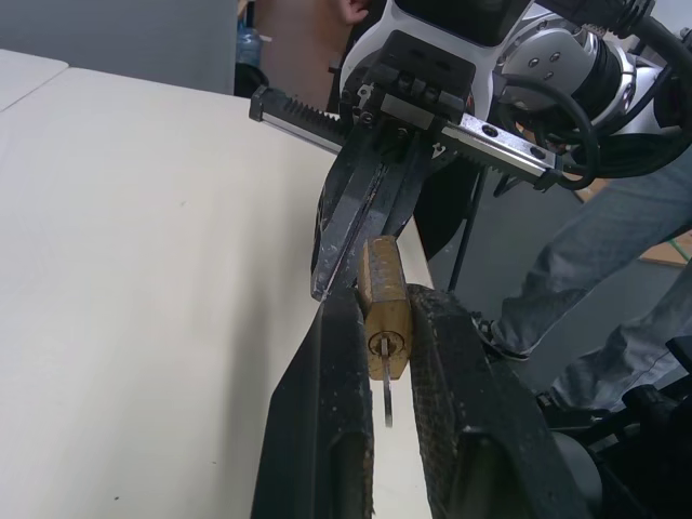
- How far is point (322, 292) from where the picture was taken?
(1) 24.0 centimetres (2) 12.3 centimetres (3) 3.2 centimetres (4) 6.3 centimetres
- 2
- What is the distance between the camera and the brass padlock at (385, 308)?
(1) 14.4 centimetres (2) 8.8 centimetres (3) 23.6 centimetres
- 2
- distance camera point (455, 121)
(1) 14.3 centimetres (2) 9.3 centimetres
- 1
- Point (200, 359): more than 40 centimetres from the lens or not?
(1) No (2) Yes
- 1
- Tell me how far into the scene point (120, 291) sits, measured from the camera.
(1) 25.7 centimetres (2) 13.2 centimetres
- 1
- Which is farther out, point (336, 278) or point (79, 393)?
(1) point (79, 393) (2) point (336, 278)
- 1
